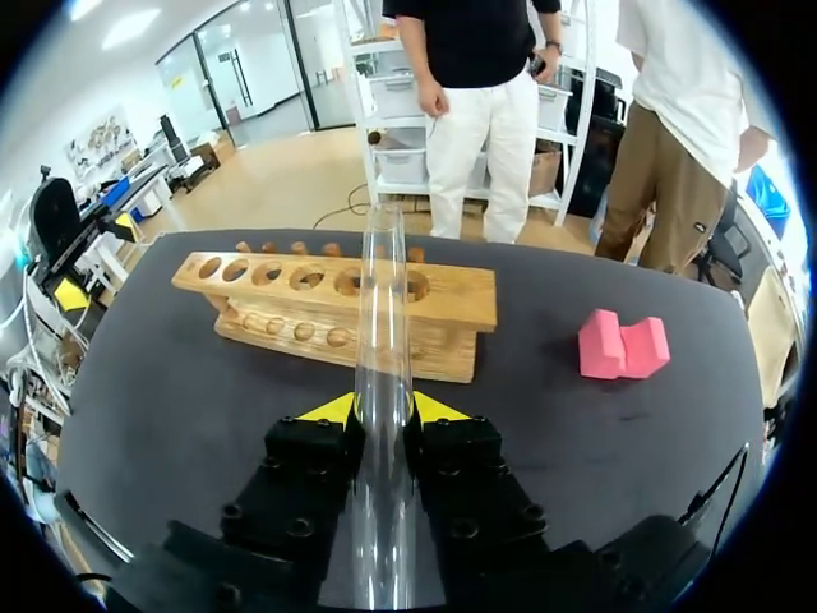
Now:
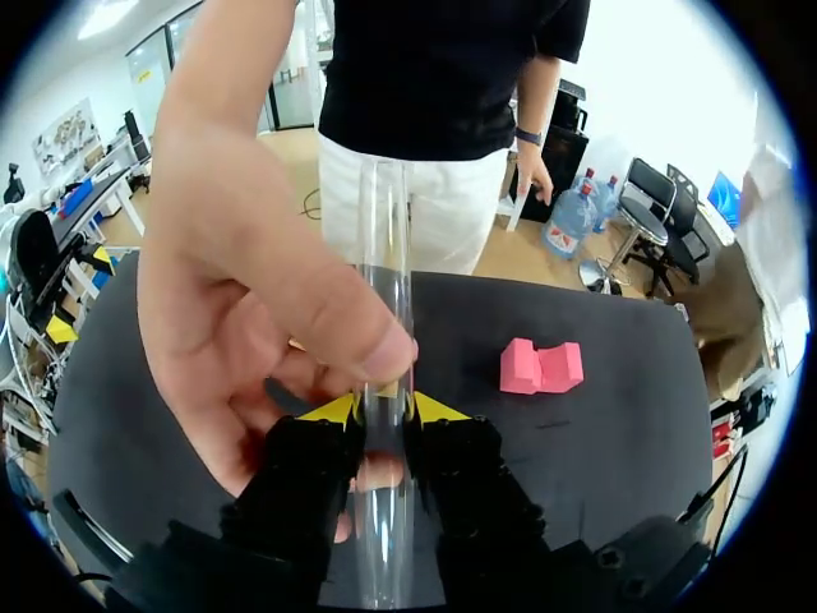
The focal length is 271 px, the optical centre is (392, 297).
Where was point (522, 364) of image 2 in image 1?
[610, 339]
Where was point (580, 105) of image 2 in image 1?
[617, 94]
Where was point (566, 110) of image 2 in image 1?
[604, 99]
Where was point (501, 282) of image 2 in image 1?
[570, 256]
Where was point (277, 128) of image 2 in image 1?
[317, 128]
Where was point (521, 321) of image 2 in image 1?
[595, 297]
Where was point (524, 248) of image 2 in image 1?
[572, 243]
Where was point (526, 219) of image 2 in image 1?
[573, 214]
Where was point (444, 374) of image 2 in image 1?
[519, 355]
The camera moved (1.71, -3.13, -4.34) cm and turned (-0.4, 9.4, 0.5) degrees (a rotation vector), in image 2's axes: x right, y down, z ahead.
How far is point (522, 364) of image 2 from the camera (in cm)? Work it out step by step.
In image 1: (610, 339)
Lens distortion: too large to triangulate
Estimated depth ~ 21.9 cm
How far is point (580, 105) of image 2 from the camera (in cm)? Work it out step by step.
In image 1: (617, 94)
Lens distortion: too large to triangulate
Estimated depth ~ 104.4 cm
